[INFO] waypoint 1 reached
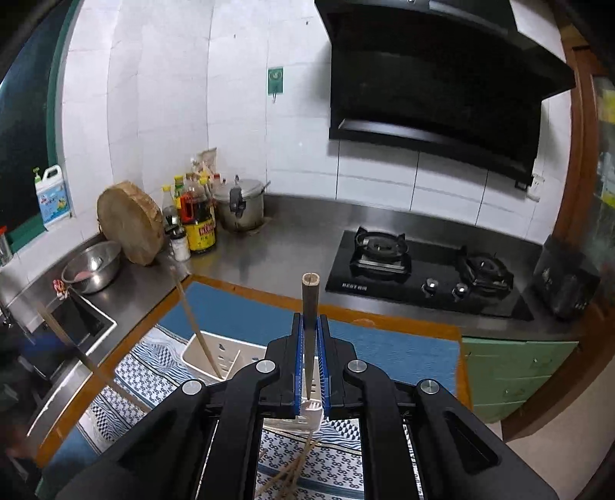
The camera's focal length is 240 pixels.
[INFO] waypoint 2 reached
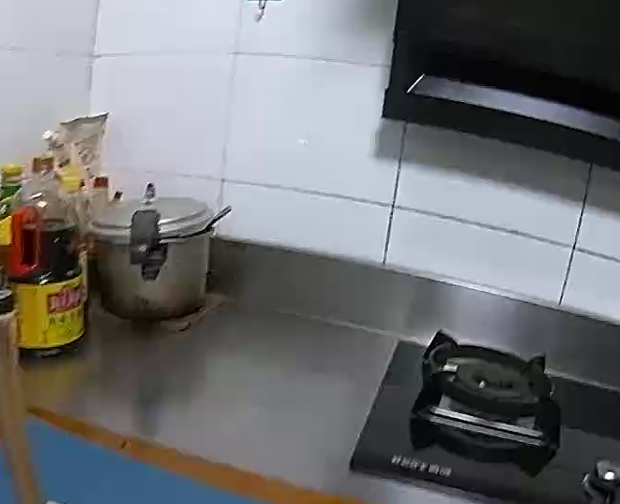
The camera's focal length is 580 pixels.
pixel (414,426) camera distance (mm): 718
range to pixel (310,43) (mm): 1003
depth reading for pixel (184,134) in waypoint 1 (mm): 837
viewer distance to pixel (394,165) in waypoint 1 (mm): 856
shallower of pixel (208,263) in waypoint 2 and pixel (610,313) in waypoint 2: pixel (610,313) in waypoint 2
